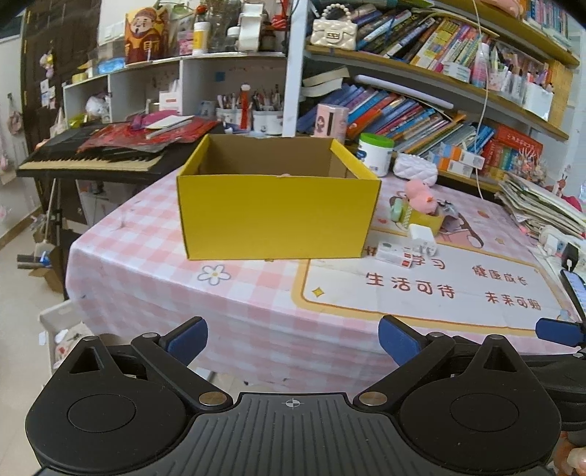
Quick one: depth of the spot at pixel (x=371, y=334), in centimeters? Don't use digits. Twenty-eight centimetres
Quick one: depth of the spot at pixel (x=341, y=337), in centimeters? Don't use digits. Twenty-nine centimetres
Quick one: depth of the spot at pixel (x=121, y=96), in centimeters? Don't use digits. Eighty-seven centimetres
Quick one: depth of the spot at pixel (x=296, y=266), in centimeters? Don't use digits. Thirty-five centimetres
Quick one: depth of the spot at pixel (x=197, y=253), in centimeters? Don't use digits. Thirty-three centimetres
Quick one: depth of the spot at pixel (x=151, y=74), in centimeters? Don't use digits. Ninety-five centimetres
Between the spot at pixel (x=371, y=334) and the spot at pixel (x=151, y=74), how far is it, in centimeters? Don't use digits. One hundred thirty-six centimetres
